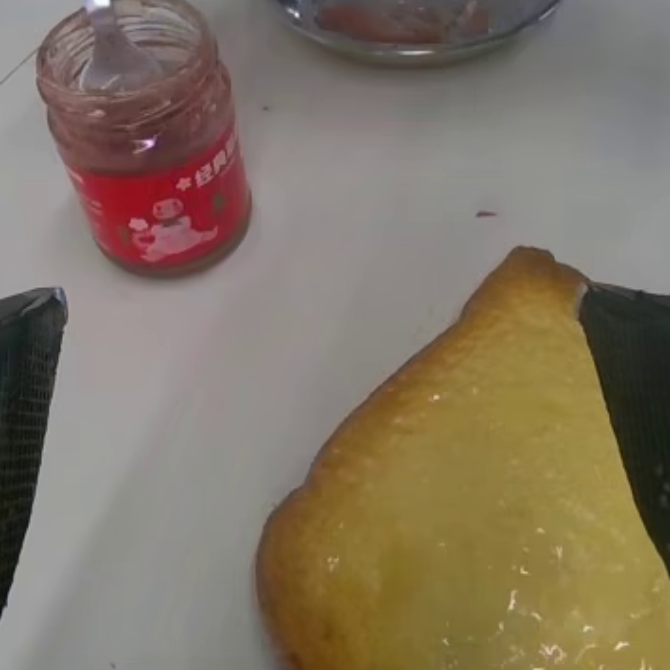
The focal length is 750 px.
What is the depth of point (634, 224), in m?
0.25
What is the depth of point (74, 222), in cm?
28.0
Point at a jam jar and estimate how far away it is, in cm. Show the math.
Location: (150, 150)
Edge pixels: (65, 164), (234, 107)
Span in the image = sqrt((234 - 65)^2 + (164 - 107)^2) = 178 px
Actual span ≈ 5.4 cm
Depth = focal length * actual span / span in the image = 750 * 5.4 / 178 = 22.8 cm
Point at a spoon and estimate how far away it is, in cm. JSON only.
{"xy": [116, 65], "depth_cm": 21.4}
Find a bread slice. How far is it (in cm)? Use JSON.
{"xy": [460, 547], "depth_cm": 16.9}
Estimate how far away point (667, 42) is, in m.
0.31
